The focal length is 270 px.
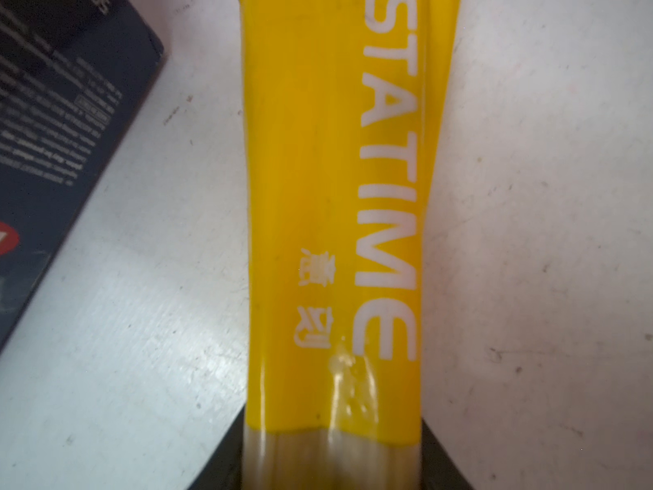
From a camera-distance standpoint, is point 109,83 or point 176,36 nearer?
point 109,83

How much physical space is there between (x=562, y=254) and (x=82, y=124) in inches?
7.41

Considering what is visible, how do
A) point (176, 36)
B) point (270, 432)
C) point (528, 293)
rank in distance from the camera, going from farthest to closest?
1. point (176, 36)
2. point (528, 293)
3. point (270, 432)

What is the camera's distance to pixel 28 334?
114 mm

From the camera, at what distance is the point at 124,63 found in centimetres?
11.0

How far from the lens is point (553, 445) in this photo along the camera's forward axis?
9.5 cm

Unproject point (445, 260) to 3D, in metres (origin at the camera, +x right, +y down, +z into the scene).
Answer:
(0.045, 0.005, 0.106)

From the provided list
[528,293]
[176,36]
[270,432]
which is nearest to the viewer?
[270,432]

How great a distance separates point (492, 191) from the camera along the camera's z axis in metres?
0.108

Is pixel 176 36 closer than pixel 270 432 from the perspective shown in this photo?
No

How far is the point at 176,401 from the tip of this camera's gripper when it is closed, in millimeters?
57

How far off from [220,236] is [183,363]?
1.92 inches

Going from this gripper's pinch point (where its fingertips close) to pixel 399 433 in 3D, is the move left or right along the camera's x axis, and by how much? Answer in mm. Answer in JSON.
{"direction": "right", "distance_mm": 19}

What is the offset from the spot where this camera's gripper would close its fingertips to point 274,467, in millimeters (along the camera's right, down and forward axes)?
(-9, -4, -34)

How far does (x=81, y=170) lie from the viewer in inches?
4.40

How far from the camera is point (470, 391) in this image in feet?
0.325

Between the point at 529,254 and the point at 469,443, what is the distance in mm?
67

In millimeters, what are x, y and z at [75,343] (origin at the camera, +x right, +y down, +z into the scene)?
(-104, 38, 112)

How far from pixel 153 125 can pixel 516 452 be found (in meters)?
0.188

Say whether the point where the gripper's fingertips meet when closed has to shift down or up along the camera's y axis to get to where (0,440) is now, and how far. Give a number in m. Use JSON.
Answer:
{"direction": "down", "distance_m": 0.024}

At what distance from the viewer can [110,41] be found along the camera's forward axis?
0.103 meters

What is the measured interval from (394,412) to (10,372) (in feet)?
0.515

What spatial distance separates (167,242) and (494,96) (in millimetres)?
147

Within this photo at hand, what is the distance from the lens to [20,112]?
0.086 m

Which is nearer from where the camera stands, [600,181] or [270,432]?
[270,432]

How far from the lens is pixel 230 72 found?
12.4cm

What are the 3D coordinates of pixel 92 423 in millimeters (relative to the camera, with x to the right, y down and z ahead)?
(-92, 66, 107)
